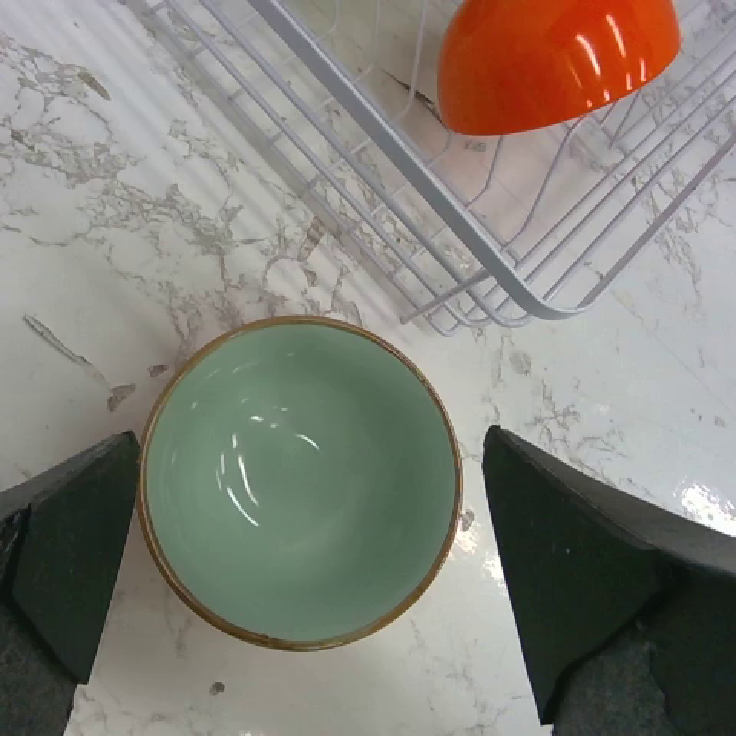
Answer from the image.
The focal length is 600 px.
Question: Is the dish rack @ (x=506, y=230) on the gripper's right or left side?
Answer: right

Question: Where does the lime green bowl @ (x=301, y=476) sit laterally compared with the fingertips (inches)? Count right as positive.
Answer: -0.2

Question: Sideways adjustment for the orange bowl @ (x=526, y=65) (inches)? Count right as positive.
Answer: 3.6

